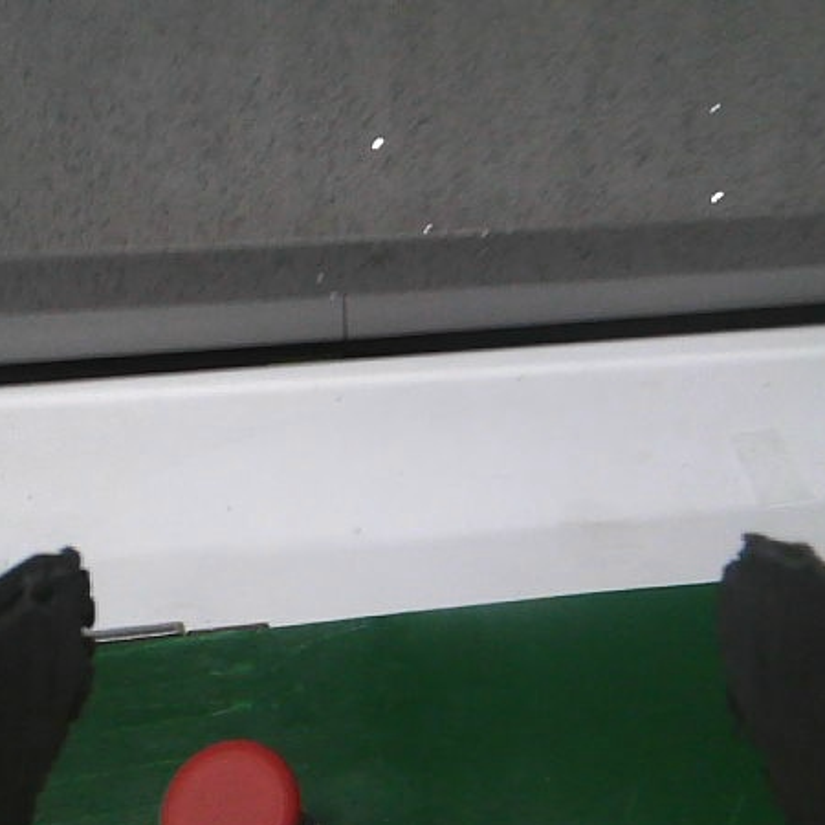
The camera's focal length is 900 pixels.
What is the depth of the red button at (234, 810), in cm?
25.0
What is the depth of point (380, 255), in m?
0.473
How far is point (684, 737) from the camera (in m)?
0.330
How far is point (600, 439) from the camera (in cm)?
50.0
